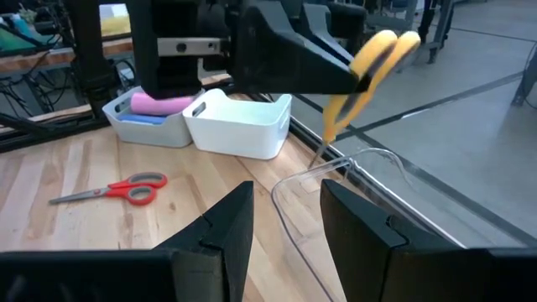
Input: Gripper needs to go left or right to reach the white bin at (239, 128)?
Output: Left
Input: How much more forward travel do the fingers need to be level with the white bin at (239, 128)?
Output: 38.1 centimeters
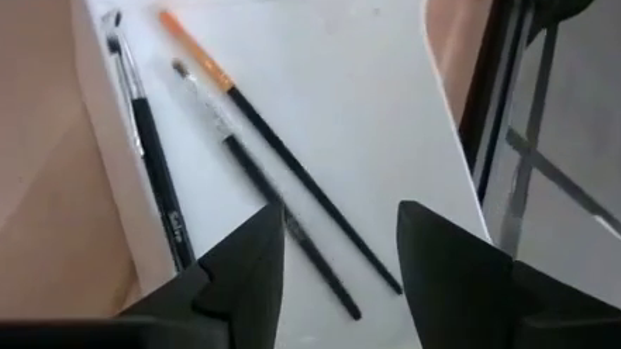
Input: Gripper needs to go left or right to reach the thin black paintbrush at (245, 161)?
Output: Left
Input: How much more forward travel do the fingers need to be level with the thin black paintbrush at (245, 161)?
Output: 9.6 centimeters
